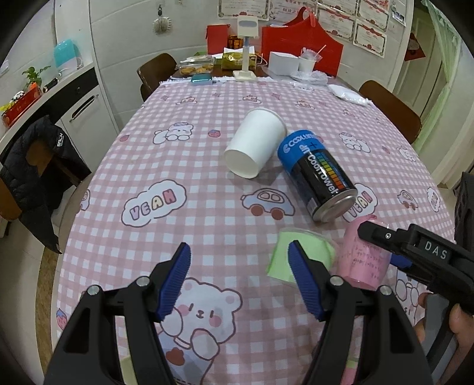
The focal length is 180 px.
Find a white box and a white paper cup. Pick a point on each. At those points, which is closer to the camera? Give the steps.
White box: at (283, 63), depth ≈ 54.2 cm
White paper cup: at (255, 142), depth ≈ 22.2 cm
Comparison: 22.2 < 54.2
Answer: white paper cup
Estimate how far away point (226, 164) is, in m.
0.251
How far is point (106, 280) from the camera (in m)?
0.159
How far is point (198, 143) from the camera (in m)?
0.298
